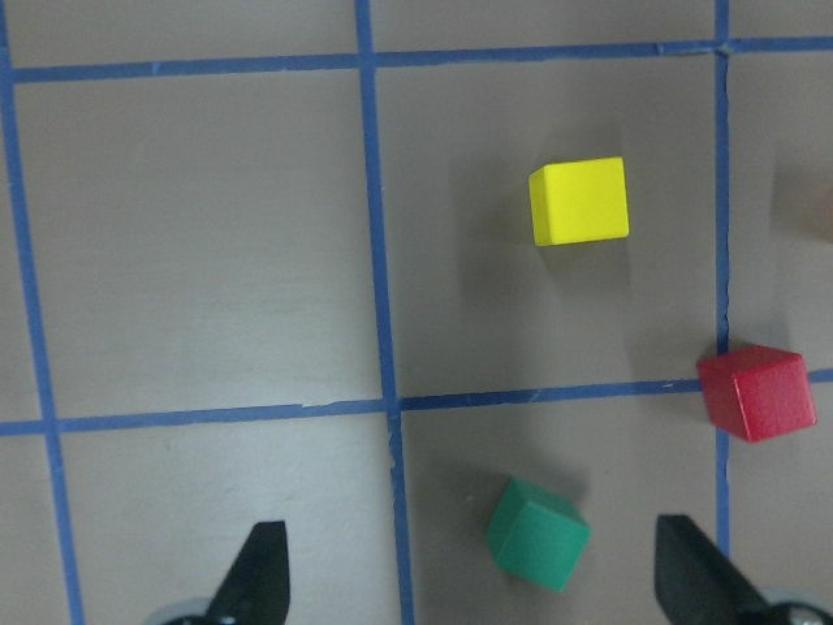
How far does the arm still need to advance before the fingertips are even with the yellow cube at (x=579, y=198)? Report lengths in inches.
9.1
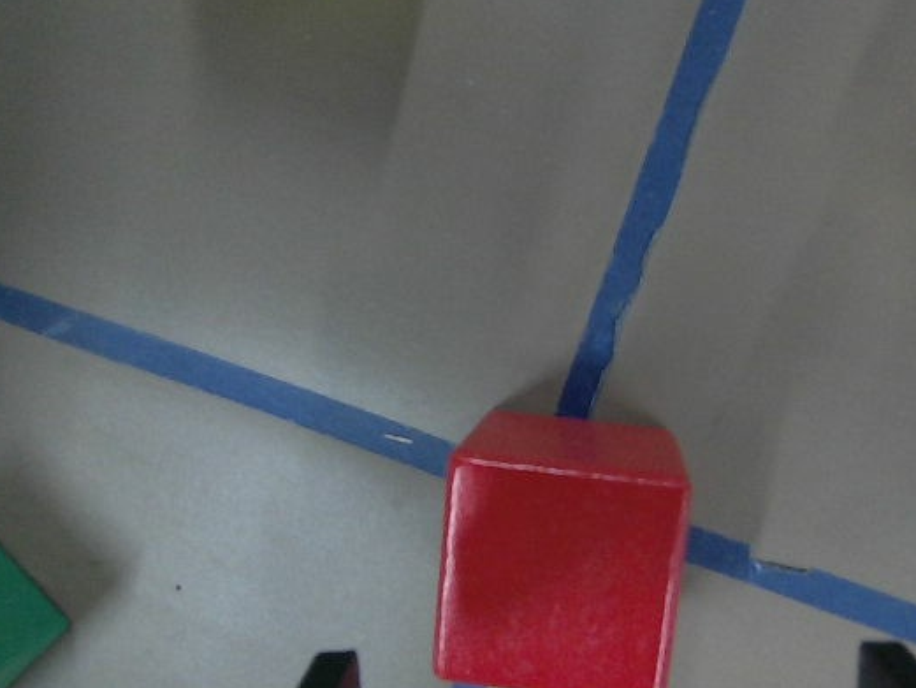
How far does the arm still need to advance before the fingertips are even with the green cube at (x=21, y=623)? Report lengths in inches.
2.2
